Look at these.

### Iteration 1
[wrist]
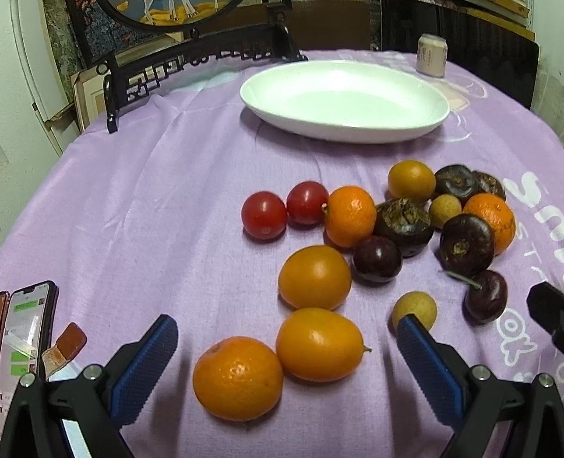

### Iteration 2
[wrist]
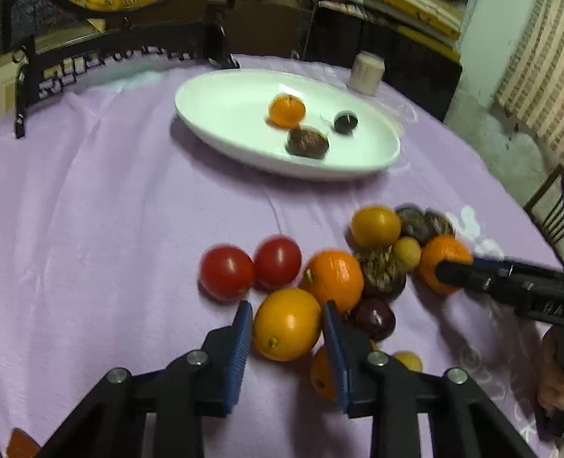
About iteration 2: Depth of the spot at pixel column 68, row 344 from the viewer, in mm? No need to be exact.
102

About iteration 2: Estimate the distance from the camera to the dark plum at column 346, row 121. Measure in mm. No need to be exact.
297

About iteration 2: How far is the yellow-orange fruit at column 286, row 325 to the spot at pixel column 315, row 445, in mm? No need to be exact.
67

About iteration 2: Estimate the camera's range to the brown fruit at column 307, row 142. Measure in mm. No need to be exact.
242

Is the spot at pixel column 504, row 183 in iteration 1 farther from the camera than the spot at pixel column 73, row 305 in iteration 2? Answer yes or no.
yes

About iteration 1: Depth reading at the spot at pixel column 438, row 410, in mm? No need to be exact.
60

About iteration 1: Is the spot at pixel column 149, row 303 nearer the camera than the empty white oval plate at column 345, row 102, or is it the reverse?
spot at pixel column 149, row 303

